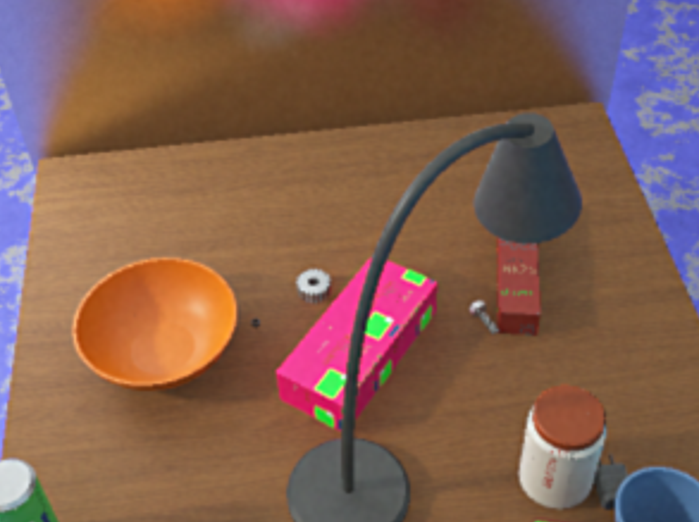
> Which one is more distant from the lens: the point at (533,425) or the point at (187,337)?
The point at (187,337)
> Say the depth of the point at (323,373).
43.1 inches
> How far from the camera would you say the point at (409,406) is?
44.3 inches
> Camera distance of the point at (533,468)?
39.6 inches
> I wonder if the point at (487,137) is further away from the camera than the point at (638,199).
No
